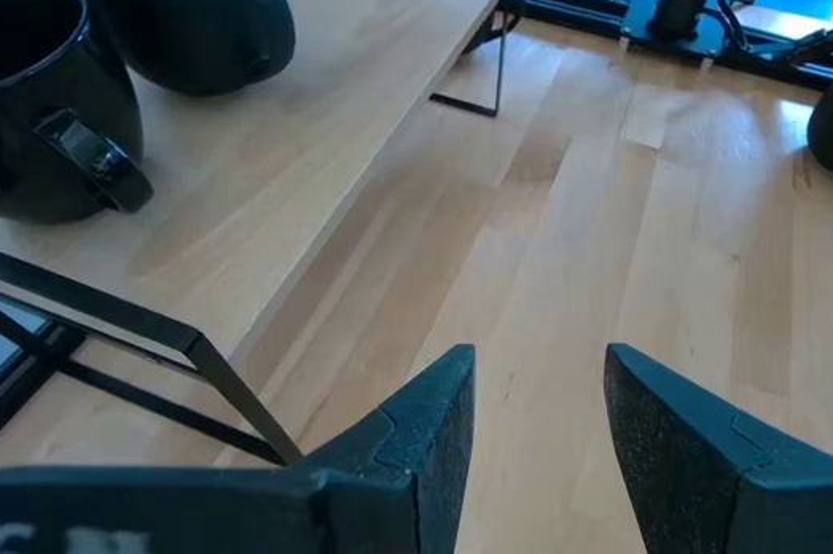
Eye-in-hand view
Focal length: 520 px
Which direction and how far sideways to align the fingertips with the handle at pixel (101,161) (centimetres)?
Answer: Left by 18.2 cm.
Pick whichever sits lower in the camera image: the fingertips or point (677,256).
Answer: The fingertips.
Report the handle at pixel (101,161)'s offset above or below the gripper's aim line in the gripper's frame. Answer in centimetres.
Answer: Up by 2.5 cm.
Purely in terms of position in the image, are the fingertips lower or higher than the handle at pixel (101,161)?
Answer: Lower.
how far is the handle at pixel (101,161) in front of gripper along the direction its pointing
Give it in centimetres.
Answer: 13.1 cm.
